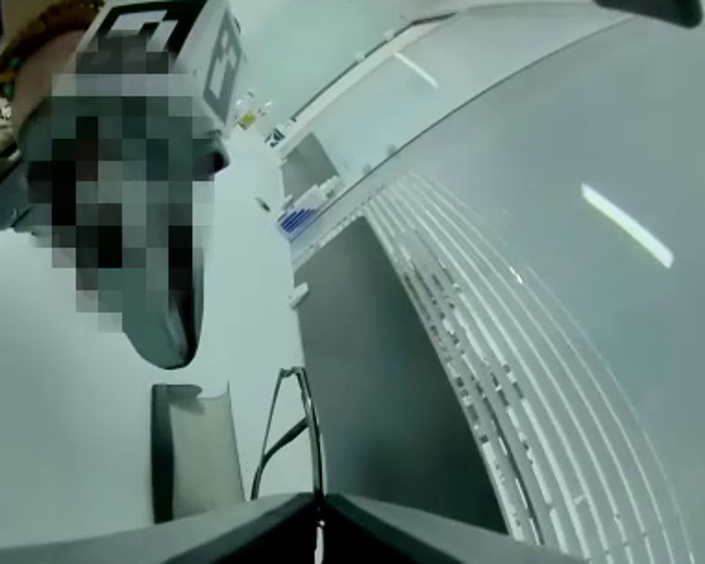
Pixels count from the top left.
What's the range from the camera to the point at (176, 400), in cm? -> Approximately 25.9 cm.
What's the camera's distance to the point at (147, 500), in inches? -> Approximately 6.6 in.
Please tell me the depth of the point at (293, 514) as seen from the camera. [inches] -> About 2.8 in.
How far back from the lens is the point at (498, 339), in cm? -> The point at (498, 339) sits about 36.5 cm away.
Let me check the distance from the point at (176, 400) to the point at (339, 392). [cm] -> I'd say 24.9 cm.
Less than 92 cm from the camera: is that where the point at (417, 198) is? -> yes
